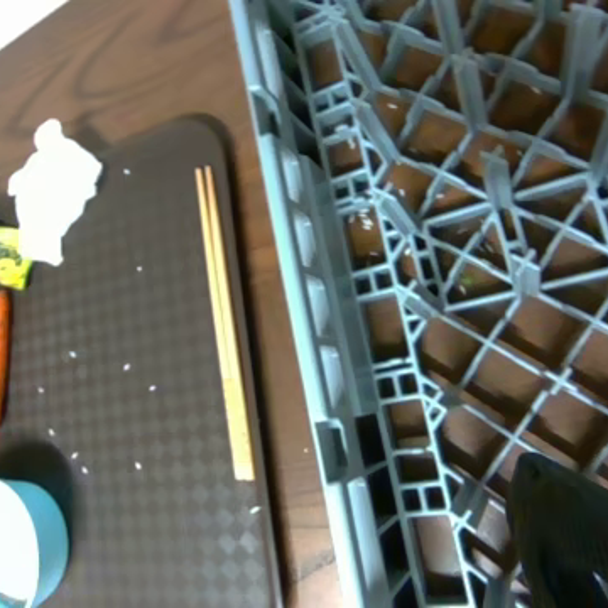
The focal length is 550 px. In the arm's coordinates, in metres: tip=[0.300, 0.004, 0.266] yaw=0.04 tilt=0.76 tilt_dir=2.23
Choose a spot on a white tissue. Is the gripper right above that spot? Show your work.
White tissue: at (53, 184)
Going straight down, the gripper lands at: (446, 425)
Error right in the picture ≈ -0.315 m
Error up in the picture ≈ 0.201 m
Picture right, in the arm's axes = (cos(yaw), sin(yaw)) = (cos(0.04), sin(0.04)) = (0.999, 0.040)
Picture up, in the arm's axes = (-sin(yaw), cos(yaw)) = (-0.040, 0.999)
Move = error right * picture right + error up * picture up = -0.315 * (0.999, 0.040) + 0.201 * (-0.040, 0.999) = (-0.323, 0.188) m
New position = tip + move = (0.300, 0.004) + (-0.323, 0.188) = (-0.023, 0.192) m
Distance to move = sqrt((-0.323)^2 + 0.188^2) = 0.374 m
Lined up (within 0.02 m)? 0.374 >= 0.02, so no
